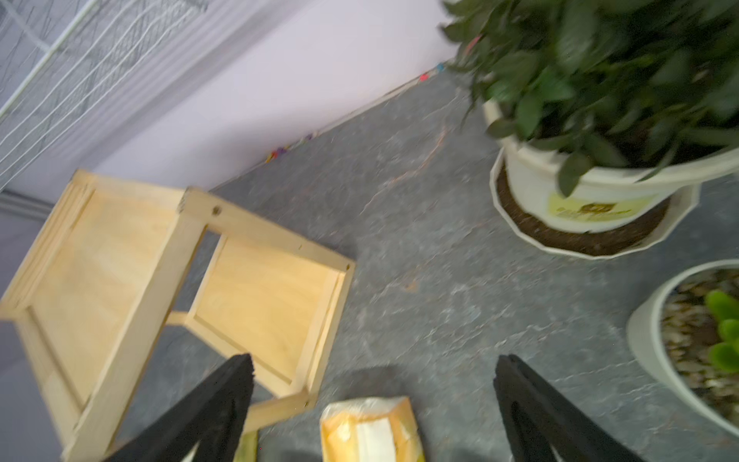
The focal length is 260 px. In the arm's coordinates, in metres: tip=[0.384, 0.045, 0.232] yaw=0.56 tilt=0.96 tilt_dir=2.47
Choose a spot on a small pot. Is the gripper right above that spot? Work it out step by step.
Small pot: at (655, 343)
Going straight down, the gripper lands at: (460, 358)
Error right in the image ≈ 0.129 m
Error up in the image ≈ 0.011 m
Image right, in the arm's axes = (cos(yaw), sin(yaw)) = (cos(0.56), sin(0.56)) = (0.847, 0.531)
Image up, in the arm's axes = (-sin(yaw), cos(yaw)) = (-0.531, 0.847)
Move = error right · image right + error up · image up = 0.129 · (0.847, 0.531) + 0.011 · (-0.531, 0.847) = (0.103, 0.078) m
Goal = tip + move = (0.384, 0.045) + (0.103, 0.078) = (0.487, 0.123) m
Length of the move = √(0.103² + 0.078²) = 0.129 m
Lined up (within 0.02 m)? 0.129 ≥ 0.02, so no
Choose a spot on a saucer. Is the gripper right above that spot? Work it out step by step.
Saucer: at (593, 242)
Going straight down, the gripper lands at: (460, 358)
Error right in the image ≈ 0.138 m
Error up in the image ≈ 0.098 m
Image right, in the arm's axes = (cos(yaw), sin(yaw)) = (cos(0.56), sin(0.56)) = (0.847, 0.531)
Image up, in the arm's axes = (-sin(yaw), cos(yaw)) = (-0.531, 0.847)
Move = error right · image right + error up · image up = 0.138 · (0.847, 0.531) + 0.098 · (-0.531, 0.847) = (0.065, 0.156) m
Goal = tip + move = (0.384, 0.045) + (0.065, 0.156) = (0.449, 0.201) m
Length of the move = √(0.065² + 0.156²) = 0.169 m
Lined up (within 0.02 m)? 0.169 ≥ 0.02, so no
